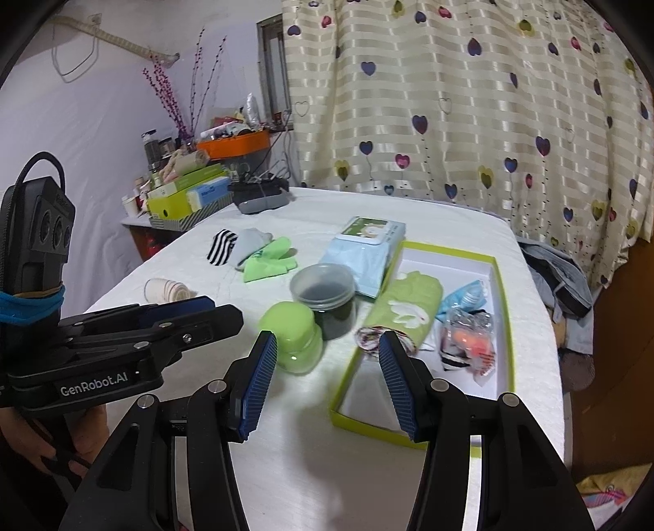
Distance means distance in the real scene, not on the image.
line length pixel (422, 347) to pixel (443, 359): 0.028 m
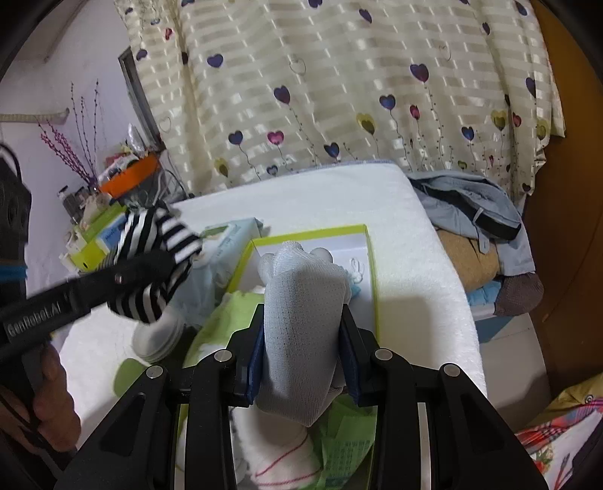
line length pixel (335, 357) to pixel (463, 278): 0.488 m
